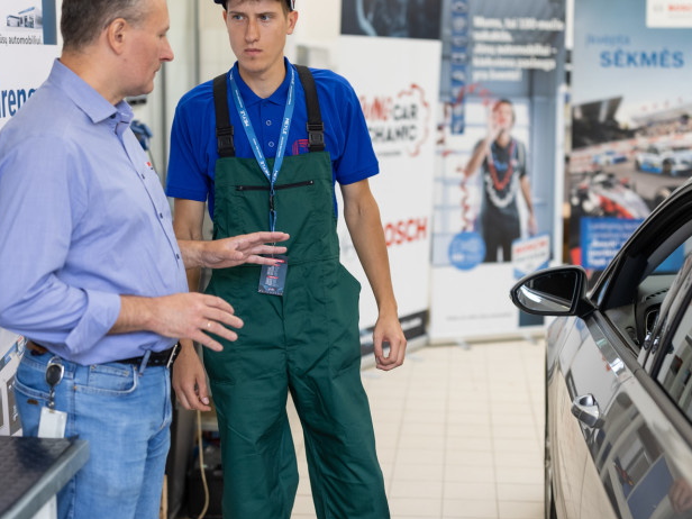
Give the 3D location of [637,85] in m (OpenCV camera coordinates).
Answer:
(1.90, -1.13, 6.45)

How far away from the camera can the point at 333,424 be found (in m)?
2.50

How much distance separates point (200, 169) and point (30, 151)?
805mm

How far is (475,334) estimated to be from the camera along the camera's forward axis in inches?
246

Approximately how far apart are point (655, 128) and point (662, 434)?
5.26 m

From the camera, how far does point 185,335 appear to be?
1.85 m

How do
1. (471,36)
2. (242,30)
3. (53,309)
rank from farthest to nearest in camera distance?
1. (471,36)
2. (242,30)
3. (53,309)

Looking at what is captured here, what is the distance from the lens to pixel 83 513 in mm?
1930

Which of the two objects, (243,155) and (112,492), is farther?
(243,155)

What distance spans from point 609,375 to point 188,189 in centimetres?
115

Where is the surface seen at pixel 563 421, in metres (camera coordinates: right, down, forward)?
(0.51, 0.38, 2.34)

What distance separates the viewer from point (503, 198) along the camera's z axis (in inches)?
243

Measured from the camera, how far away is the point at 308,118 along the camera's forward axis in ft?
8.12

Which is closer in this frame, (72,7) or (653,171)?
(72,7)

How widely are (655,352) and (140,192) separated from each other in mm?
1025

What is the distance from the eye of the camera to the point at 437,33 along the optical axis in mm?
5817

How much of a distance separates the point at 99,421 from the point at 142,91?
2.15 feet

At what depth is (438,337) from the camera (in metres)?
6.19

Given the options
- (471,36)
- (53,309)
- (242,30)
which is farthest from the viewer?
(471,36)

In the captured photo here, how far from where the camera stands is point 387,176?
18.3 ft

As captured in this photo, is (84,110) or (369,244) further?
(369,244)

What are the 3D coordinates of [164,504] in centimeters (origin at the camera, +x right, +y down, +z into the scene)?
(-61, 83, 346)

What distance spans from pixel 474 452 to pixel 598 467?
8.75 feet
